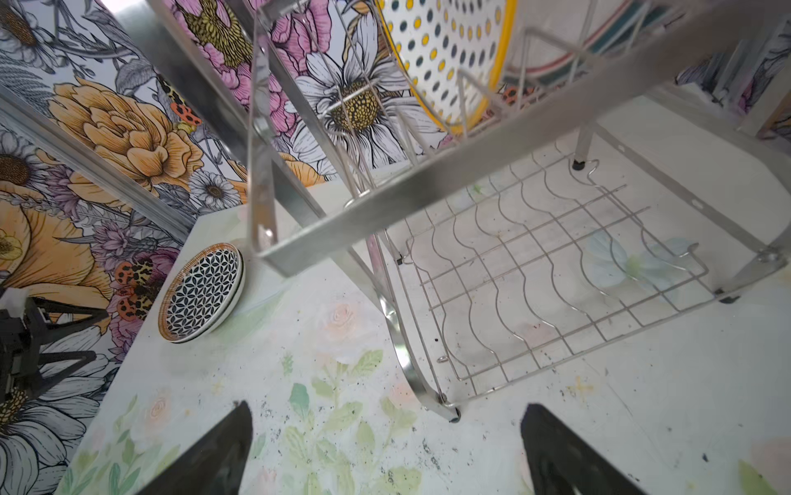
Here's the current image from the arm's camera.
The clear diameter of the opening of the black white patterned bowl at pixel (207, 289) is 19.3cm.
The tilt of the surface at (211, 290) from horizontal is 1°.
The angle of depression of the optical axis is 50°.
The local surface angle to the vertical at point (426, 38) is 44°.
